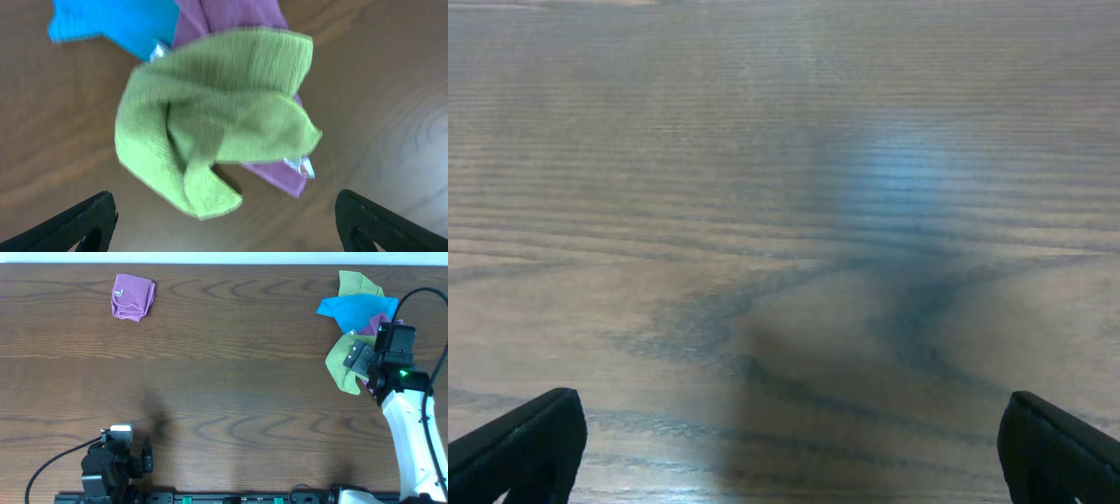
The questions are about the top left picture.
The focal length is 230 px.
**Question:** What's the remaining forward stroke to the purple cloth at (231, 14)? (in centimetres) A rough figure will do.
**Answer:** 16

